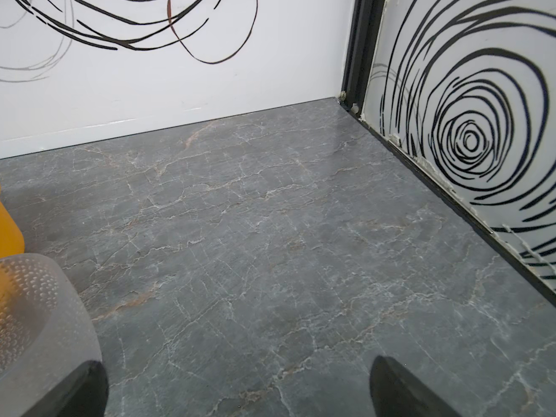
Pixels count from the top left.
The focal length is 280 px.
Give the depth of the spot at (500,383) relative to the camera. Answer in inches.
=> Around 7.2 in
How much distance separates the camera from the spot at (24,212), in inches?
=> Around 10.9 in
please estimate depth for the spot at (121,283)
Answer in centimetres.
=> Around 21.9 cm
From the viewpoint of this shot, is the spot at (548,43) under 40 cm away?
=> Yes
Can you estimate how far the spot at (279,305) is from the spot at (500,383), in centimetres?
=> Around 13.3 cm
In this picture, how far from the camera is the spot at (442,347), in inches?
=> Around 7.7 in
